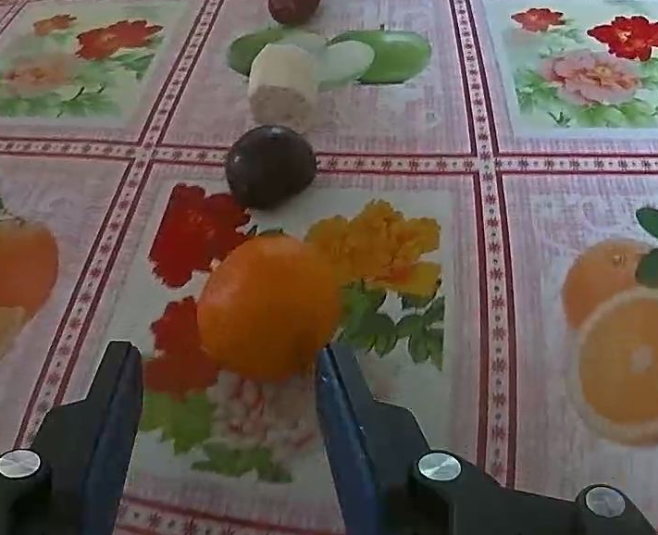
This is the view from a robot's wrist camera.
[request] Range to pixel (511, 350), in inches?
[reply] About 5.8 in
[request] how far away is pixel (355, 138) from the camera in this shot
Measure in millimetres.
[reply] About 198 mm
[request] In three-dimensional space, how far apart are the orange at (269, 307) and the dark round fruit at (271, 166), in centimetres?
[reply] About 5.2 cm
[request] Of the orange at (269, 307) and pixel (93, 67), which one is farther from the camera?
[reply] Pixel (93, 67)
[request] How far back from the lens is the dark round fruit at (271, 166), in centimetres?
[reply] About 16.8 cm
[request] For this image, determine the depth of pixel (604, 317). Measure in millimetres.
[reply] About 149 mm
